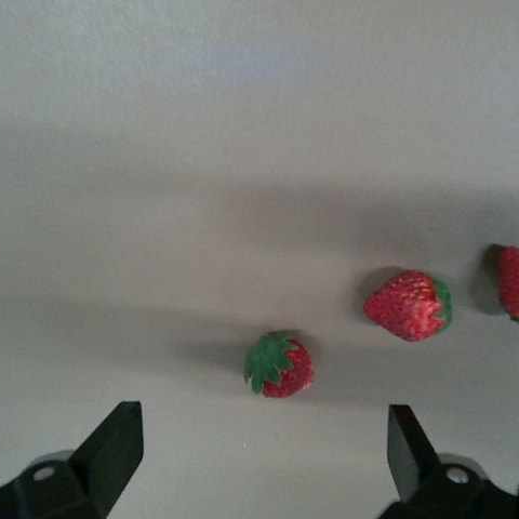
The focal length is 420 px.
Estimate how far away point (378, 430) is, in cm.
23.6
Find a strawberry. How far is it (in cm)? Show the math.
Location: (410, 307)
Opposite edges: (381, 289), (449, 323)
Size in the image = sqrt((449 - 381)^2 + (323 - 289)^2) = 76 px
True size: about 3.3 cm
Distance = focal length * true size / size in the image = 420 * 3.3 / 76 = 18.2 cm
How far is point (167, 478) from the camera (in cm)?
24.7
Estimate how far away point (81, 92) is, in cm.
17.7
